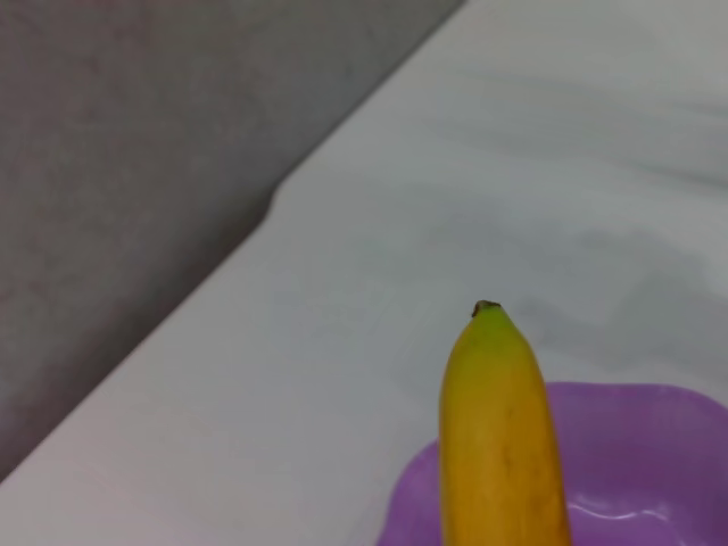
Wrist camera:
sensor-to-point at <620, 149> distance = 0.537 m.
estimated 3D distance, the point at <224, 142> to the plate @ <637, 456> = 0.404 m.
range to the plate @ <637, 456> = 0.364 m.
